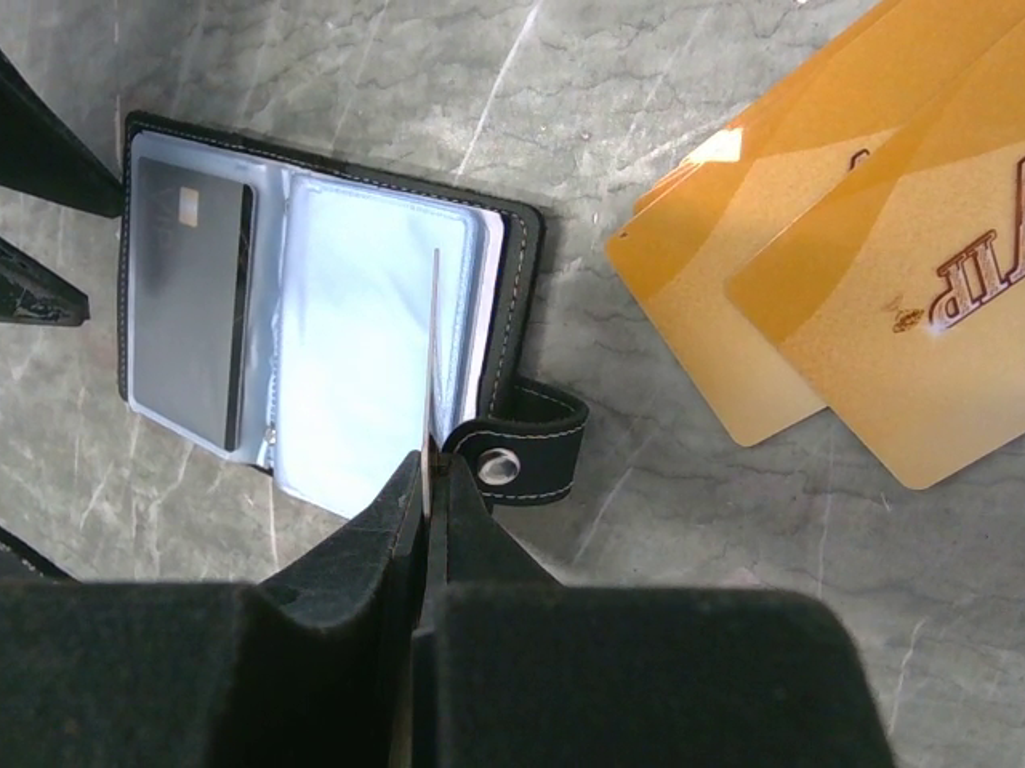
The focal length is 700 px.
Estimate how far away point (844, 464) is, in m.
0.14
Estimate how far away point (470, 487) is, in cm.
11.9
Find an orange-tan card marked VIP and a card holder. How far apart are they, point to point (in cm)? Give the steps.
Orange-tan card marked VIP: pixel (932, 295), depth ≈ 12.4 cm
Card holder: pixel (282, 240), depth ≈ 19.9 cm
Offset in the image plane ≈ 13.8 cm
Depth offset = 19.9 - 12.4 = 7.5 cm
Straight-line distance = √(offset in the image plane² + depth offset²) = √(13.8² + 7.5²) = 15.7 cm
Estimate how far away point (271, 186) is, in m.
0.20
